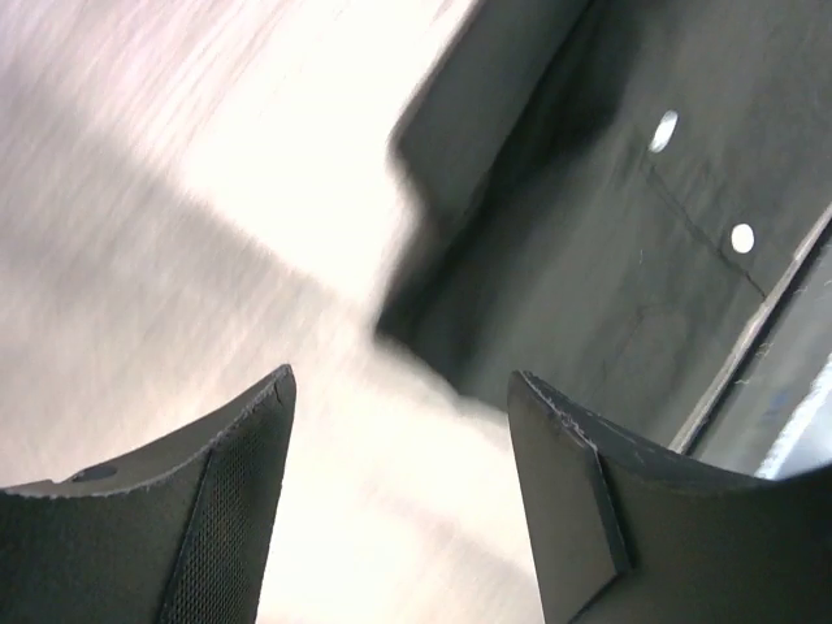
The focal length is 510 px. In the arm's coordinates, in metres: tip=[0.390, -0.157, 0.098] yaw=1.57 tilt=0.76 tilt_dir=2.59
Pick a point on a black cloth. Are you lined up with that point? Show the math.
Black cloth: pixel (585, 269)
Where the gripper would land if it went straight down: (320, 313)
Offset right in the picture ≈ 0.120 m
Offset up in the picture ≈ 0.016 m
Picture right, in the arm's axes = (cos(yaw), sin(yaw)) = (cos(1.57), sin(1.57)) = (0.001, 1.000)
Picture up, in the arm's axes = (-sin(yaw), cos(yaw)) = (-1.000, 0.001)
Move = offset right * picture right + offset up * picture up = 0.120 * (0.001, 1.000) + 0.016 * (-1.000, 0.001) = (-0.016, 0.120) m
Goal = tip + move = (0.390, -0.157) + (-0.016, 0.120) = (0.374, -0.037) m
Distance to move = sqrt((-0.016)^2 + 0.120^2) = 0.121 m
Lined up (within 0.02 m)? 0.121 >= 0.02, so no
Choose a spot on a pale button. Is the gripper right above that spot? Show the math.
Pale button: pixel (741, 234)
Where the gripper would land if it went straight down: (320, 313)
Offset right in the picture ≈ 0.204 m
Offset up in the picture ≈ 0.031 m
Picture right, in the arm's axes = (cos(yaw), sin(yaw)) = (cos(1.57), sin(1.57)) = (0.001, 1.000)
Picture up, in the arm's axes = (-sin(yaw), cos(yaw)) = (-1.000, 0.001)
Move = offset right * picture right + offset up * picture up = 0.204 * (0.001, 1.000) + 0.031 * (-1.000, 0.001) = (-0.031, 0.204) m
Goal = tip + move = (0.390, -0.157) + (-0.031, 0.204) = (0.359, 0.047) m
Distance to move = sqrt((-0.031)^2 + 0.204^2) = 0.206 m
Lined up (within 0.02 m)? 0.206 >= 0.02, so no
